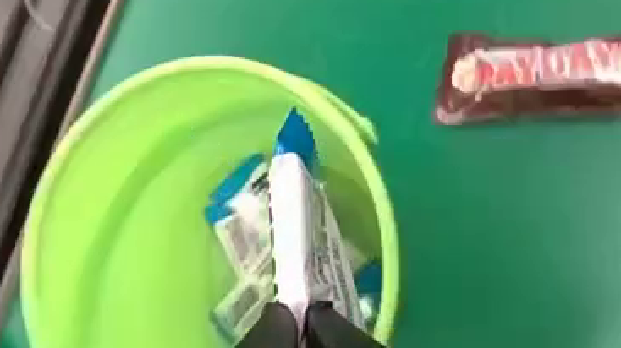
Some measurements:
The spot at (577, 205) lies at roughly 25 cm from the camera.
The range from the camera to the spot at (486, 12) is 27 cm.
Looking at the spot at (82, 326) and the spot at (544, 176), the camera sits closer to the spot at (82, 326).
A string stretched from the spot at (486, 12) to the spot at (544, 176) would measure 8 cm.
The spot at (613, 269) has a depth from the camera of 24 cm.
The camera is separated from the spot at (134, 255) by 24 cm.
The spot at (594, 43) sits 24 cm from the camera.
